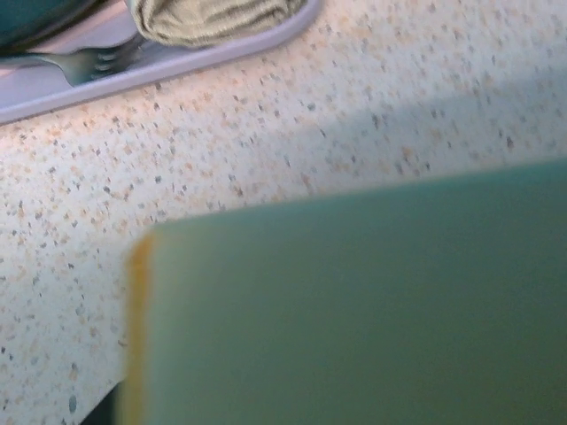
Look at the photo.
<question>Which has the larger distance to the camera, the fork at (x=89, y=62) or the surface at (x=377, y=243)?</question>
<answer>the fork at (x=89, y=62)</answer>
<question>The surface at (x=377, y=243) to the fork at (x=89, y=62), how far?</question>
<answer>about 0.167 metres</answer>
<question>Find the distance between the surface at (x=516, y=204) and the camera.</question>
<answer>about 0.108 metres</answer>
